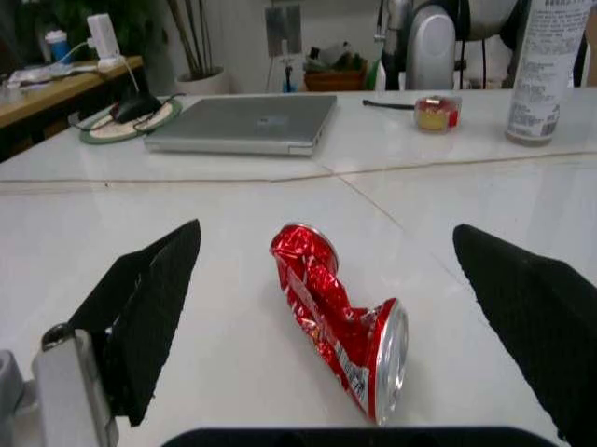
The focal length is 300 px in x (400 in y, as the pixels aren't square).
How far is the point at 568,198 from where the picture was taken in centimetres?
30.9

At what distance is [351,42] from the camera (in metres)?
2.053

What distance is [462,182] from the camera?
35.2 cm

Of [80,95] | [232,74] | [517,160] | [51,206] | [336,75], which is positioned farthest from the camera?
[232,74]

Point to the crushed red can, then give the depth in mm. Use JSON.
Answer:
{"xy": [340, 318], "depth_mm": 186}

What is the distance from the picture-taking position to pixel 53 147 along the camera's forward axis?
2.015 feet

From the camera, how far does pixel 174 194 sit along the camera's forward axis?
0.417 metres

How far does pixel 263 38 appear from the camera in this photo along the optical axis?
7.357ft

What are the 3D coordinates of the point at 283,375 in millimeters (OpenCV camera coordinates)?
(-8, 81, 217)

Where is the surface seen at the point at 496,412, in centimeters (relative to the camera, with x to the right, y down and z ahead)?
(12.4, 8.5, 18.3)

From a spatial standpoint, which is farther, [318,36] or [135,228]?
[318,36]

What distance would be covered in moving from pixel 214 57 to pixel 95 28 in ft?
3.870

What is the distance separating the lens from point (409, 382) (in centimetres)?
20.2

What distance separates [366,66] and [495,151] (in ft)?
5.643

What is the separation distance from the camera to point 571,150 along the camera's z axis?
0.371m

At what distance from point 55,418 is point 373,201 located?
0.326 m

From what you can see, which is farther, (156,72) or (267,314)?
(156,72)

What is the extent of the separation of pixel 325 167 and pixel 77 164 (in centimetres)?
44.5
